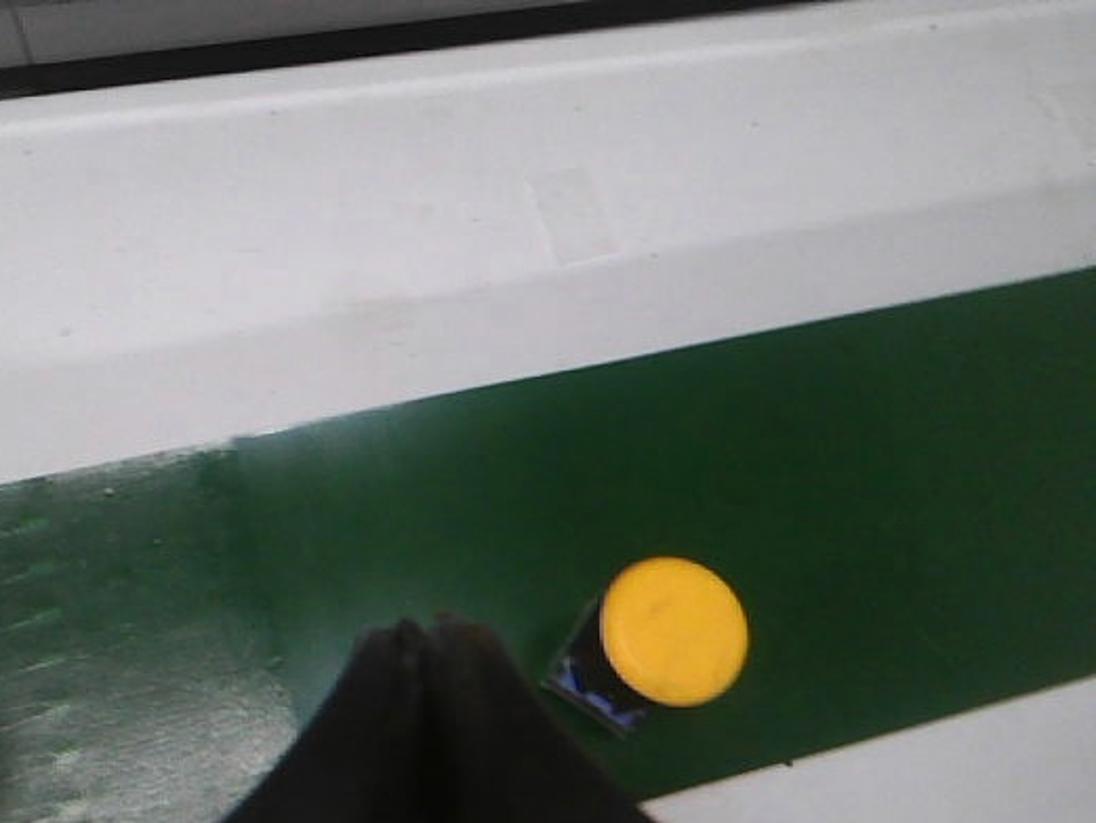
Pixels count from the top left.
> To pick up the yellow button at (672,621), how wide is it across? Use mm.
I'd estimate 40 mm.
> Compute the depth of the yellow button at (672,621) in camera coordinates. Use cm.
It's about 28 cm away.
